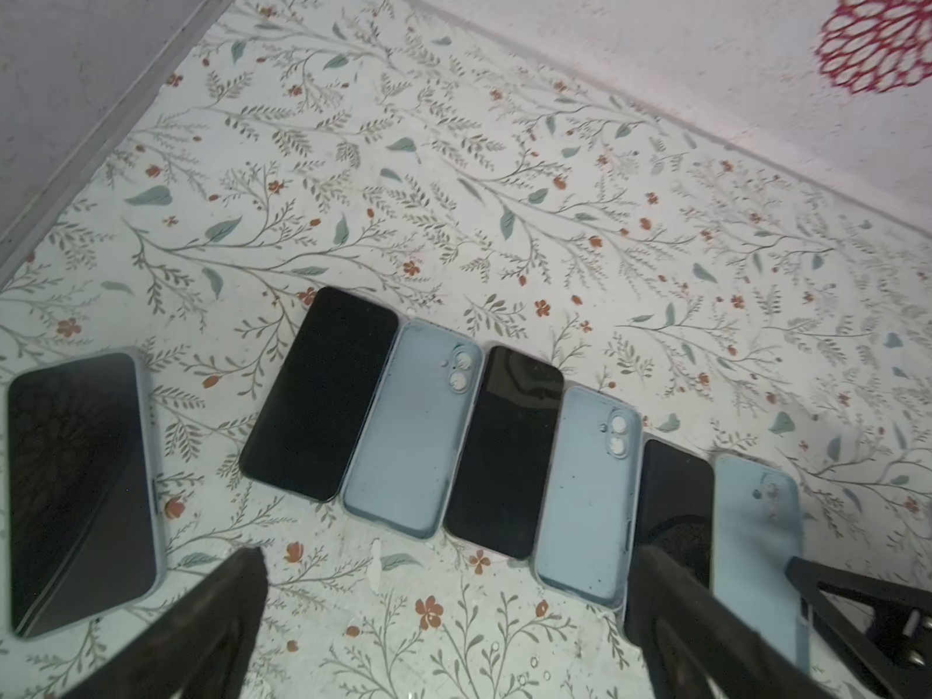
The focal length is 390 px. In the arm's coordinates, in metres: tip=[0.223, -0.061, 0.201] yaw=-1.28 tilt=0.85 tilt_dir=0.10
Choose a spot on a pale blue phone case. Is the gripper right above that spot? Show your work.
Pale blue phone case: pixel (405, 459)
Spot straight below the gripper: (383, 531)
Error right in the image ≈ 0.014 m
Error up in the image ≈ 0.046 m
Image right, in the arm's axes = (cos(yaw), sin(yaw)) = (cos(-1.28), sin(-1.28)) = (0.287, -0.958)
Image up, in the arm's axes = (-sin(yaw), cos(yaw)) = (0.958, 0.287)
Move = error right × image right + error up × image up = 0.014 × (0.287, -0.958) + 0.046 × (0.958, 0.287) = (0.048, 0.000) m
Target = tip + move = (0.223, -0.061) + (0.048, 0.000) = (0.271, -0.061) m
Length of the move = √(0.048² + 0.000²) = 0.048 m
Lined up (within 0.02 m)? 0.048 ≥ 0.02, so no
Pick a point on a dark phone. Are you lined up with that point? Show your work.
Dark phone: pixel (303, 435)
Spot straight below the gripper: (383, 531)
Error right in the image ≈ -0.059 m
Error up in the image ≈ 0.060 m
Image right, in the arm's axes = (cos(yaw), sin(yaw)) = (cos(-1.28), sin(-1.28)) = (0.287, -0.958)
Image up, in the arm's axes = (-sin(yaw), cos(yaw)) = (0.958, 0.287)
Move = error right × image right + error up × image up = -0.059 × (0.287, -0.958) + 0.060 × (0.958, 0.287) = (0.041, 0.074) m
Target = tip + move = (0.223, -0.061) + (0.041, 0.074) = (0.264, 0.013) m
Length of the move = √(0.041² + 0.074²) = 0.085 m
Lined up (within 0.02 m)? 0.085 ≥ 0.02, so no
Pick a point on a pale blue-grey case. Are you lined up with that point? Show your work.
Pale blue-grey case: pixel (758, 518)
Spot straight below the gripper: (383, 531)
Error right in the image ≈ 0.328 m
Error up in the image ≈ 0.003 m
Image right, in the arm's axes = (cos(yaw), sin(yaw)) = (cos(-1.28), sin(-1.28)) = (0.287, -0.958)
Image up, in the arm's axes = (-sin(yaw), cos(yaw)) = (0.958, 0.287)
Move = error right × image right + error up × image up = 0.328 × (0.287, -0.958) + 0.003 × (0.958, 0.287) = (0.097, -0.313) m
Target = tip + move = (0.223, -0.061) + (0.097, -0.313) = (0.320, -0.374) m
Length of the move = √(0.097² + (-0.313)²) = 0.328 m
Lined up (within 0.02 m)? 0.328 ≥ 0.02, so no
